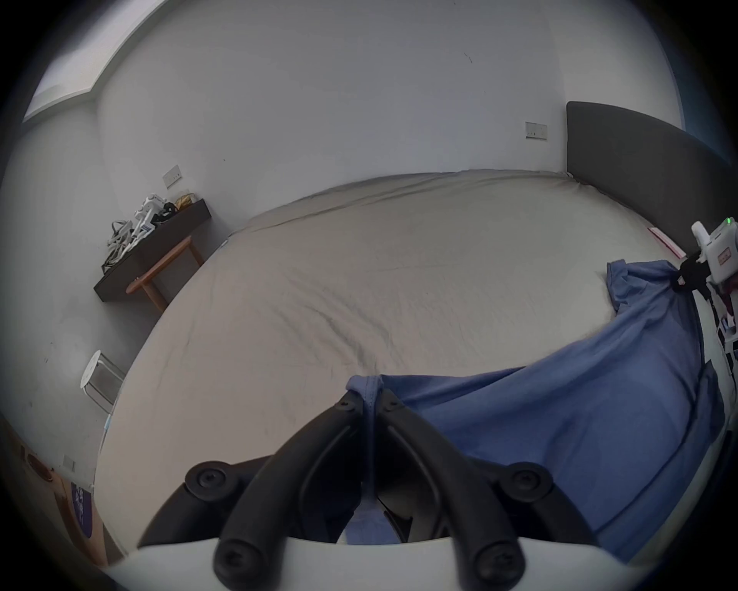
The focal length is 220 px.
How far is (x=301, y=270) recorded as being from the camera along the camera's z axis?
491 millimetres

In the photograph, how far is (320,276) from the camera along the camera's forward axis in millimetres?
455

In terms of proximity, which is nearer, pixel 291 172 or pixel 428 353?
pixel 428 353

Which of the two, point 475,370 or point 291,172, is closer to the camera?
point 475,370

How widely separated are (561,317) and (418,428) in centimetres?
32.6

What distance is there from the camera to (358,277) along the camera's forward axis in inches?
16.53

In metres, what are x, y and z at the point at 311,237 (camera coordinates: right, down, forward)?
(-0.175, -0.175, 0.625)

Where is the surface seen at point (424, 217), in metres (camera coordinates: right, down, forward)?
(0.156, -0.222, 0.577)

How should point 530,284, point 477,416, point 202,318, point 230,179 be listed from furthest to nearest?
point 230,179 → point 202,318 → point 530,284 → point 477,416

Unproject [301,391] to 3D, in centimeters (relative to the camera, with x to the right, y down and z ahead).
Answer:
(-8.8, 12.4, 26.0)

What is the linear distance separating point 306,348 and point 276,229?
63.7 cm

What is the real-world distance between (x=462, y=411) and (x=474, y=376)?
0.171 ft

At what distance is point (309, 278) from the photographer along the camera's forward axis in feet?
1.50

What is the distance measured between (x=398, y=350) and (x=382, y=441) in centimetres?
20.4

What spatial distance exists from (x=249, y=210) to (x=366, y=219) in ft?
2.87

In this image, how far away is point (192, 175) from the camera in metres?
0.89

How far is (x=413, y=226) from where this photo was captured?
54.4 centimetres

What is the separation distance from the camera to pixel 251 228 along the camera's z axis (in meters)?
0.92

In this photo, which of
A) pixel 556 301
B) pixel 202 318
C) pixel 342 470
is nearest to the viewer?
pixel 342 470

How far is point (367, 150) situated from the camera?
36.50 inches

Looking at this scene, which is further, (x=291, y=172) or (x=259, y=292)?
(x=291, y=172)

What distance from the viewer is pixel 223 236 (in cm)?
119.1

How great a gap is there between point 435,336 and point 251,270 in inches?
20.76
